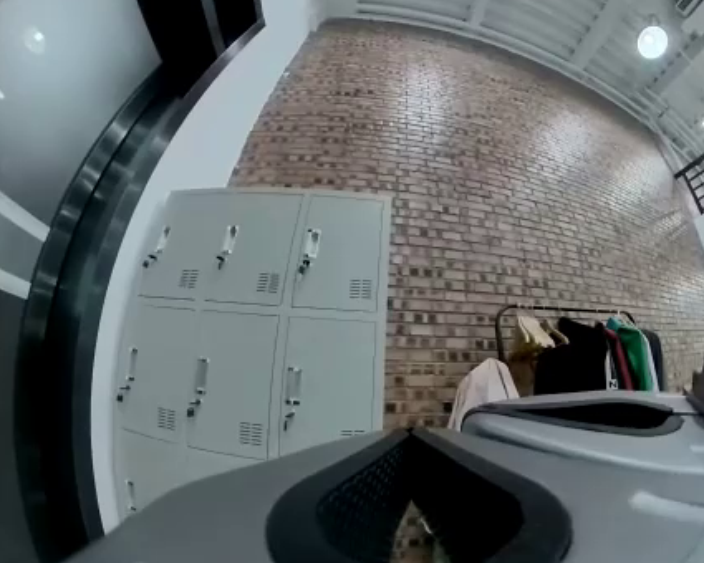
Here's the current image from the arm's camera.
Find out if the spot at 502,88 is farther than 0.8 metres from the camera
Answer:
Yes.
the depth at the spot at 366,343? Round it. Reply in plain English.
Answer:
The camera's distance to the spot at 366,343 comes out to 0.7 metres.
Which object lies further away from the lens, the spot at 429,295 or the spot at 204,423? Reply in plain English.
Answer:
Of the two, the spot at 429,295 and the spot at 204,423, the farther is the spot at 429,295.
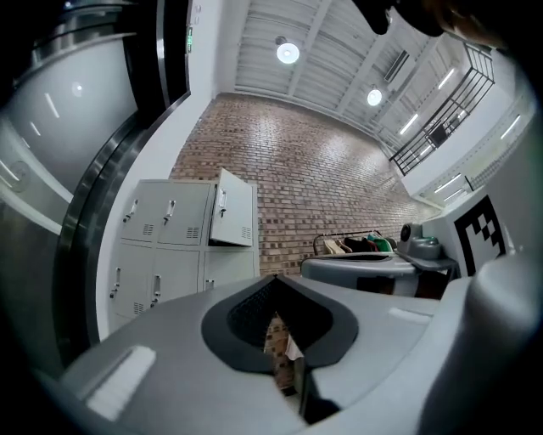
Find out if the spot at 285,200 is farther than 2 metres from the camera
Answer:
No.
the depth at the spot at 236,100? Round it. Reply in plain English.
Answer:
The camera's distance to the spot at 236,100 comes out to 2.4 metres.
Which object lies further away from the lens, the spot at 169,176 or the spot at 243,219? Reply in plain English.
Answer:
Of the two, the spot at 169,176 and the spot at 243,219, the farther is the spot at 169,176.
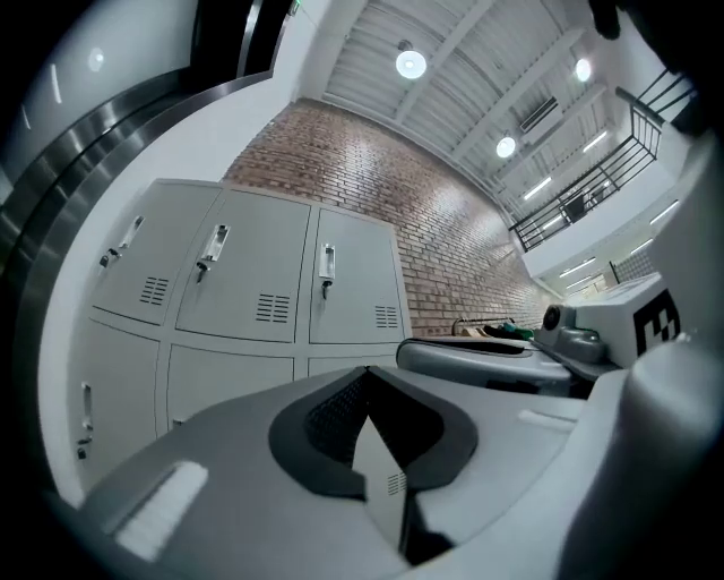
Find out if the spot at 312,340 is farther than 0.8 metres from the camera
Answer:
No.
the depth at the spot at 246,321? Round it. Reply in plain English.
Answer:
The camera's distance to the spot at 246,321 comes out to 0.3 metres.
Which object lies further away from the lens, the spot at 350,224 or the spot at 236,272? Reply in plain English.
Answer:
Of the two, the spot at 350,224 and the spot at 236,272, the farther is the spot at 350,224.
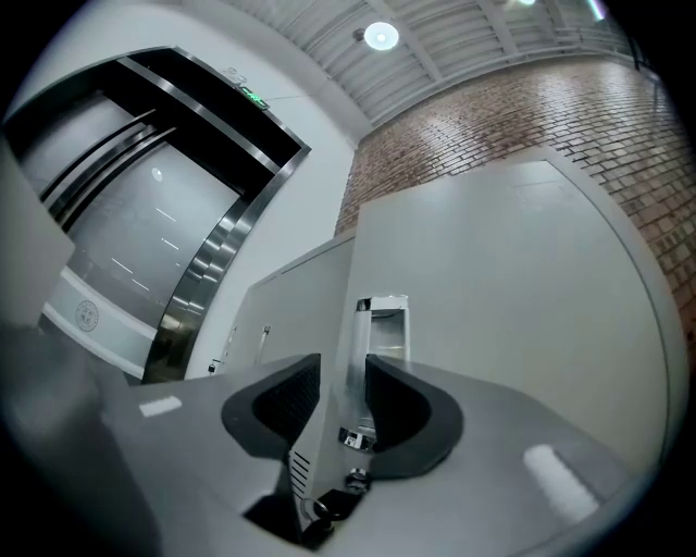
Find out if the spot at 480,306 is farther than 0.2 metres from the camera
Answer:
No.
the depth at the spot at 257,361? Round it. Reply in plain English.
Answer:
The camera's distance to the spot at 257,361 comes out to 0.3 metres.
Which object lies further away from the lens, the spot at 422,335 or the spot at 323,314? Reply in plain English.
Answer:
Of the two, the spot at 422,335 and the spot at 323,314, the farther is the spot at 323,314.
